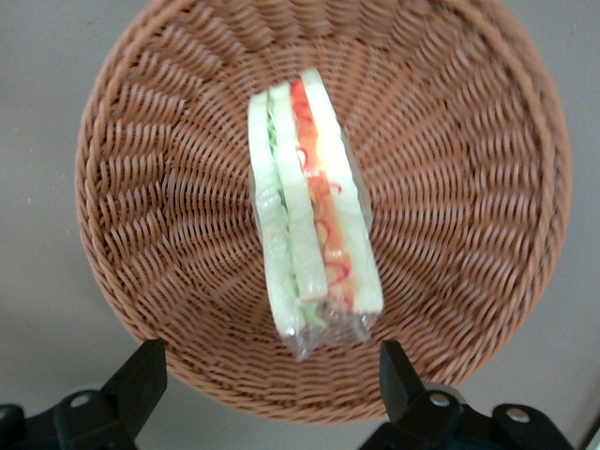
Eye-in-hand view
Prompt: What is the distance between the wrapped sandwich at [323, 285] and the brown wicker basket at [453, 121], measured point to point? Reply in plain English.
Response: 6.2 inches or so.

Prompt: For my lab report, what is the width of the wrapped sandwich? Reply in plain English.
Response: Around 2.0 inches across.

